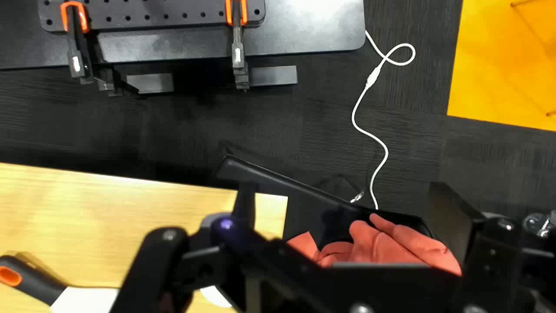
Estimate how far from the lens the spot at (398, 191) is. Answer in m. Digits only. 1.48
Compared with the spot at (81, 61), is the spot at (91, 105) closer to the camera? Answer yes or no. no
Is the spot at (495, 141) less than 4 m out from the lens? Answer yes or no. yes
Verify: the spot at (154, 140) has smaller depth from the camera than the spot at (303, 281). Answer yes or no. no
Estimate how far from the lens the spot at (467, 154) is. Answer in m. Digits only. 1.52
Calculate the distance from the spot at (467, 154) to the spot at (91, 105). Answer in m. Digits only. 1.69
